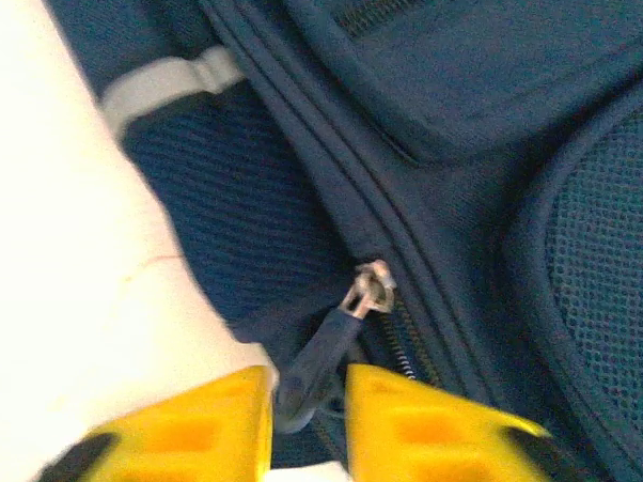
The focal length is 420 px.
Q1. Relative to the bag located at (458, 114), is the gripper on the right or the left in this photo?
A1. Left.

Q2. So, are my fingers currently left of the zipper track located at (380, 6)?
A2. Yes.

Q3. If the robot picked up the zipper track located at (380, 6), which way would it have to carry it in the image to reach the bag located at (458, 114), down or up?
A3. Down.

